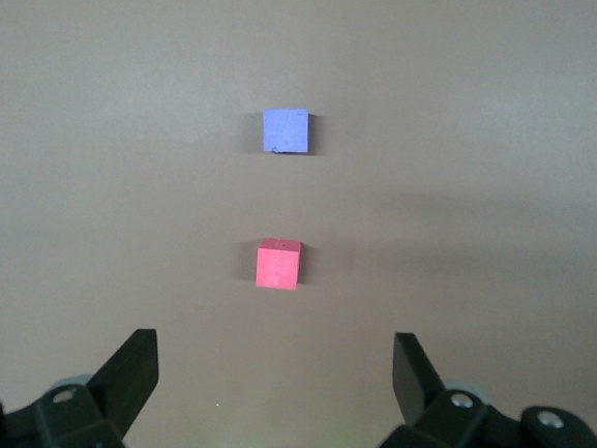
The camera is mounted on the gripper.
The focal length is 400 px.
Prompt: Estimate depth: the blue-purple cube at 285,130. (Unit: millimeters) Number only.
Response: 558

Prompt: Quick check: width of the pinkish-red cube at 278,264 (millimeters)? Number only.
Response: 62

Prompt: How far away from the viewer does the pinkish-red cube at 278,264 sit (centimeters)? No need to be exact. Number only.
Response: 59

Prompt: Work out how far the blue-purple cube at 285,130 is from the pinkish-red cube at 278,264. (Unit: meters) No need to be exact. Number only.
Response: 0.19

